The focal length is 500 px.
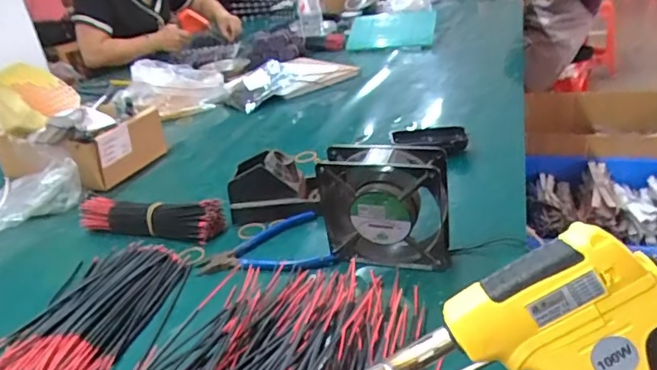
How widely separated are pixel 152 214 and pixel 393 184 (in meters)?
0.328

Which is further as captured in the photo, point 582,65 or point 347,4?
point 582,65

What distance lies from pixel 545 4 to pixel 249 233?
1877 mm

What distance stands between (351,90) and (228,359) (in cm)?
90.2

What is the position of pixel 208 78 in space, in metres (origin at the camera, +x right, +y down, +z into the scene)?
(-0.284, -0.252, 1.192)

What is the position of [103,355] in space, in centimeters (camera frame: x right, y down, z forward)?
(-20.0, 15.1, 44.6)

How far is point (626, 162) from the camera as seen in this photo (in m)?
1.602

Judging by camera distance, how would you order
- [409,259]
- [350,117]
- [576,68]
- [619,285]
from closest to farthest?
[619,285] → [409,259] → [350,117] → [576,68]

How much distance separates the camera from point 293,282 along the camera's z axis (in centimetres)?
51.4

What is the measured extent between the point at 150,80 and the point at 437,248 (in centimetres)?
87.3

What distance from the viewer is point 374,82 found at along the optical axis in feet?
4.186

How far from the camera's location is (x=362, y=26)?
1.412 meters

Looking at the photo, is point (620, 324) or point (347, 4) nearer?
point (620, 324)

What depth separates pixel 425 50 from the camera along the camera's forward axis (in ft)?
4.414

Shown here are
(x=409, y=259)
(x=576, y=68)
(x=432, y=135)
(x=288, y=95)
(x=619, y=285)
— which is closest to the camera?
(x=619, y=285)

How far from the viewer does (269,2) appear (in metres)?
2.443

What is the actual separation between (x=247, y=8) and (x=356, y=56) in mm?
1374

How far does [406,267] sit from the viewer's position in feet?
1.679

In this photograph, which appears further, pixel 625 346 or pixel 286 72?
pixel 286 72

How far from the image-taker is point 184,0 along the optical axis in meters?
2.123

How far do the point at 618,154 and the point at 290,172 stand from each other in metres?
1.408

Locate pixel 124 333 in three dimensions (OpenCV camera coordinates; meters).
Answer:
(-0.191, 0.140, 0.471)

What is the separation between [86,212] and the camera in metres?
0.666
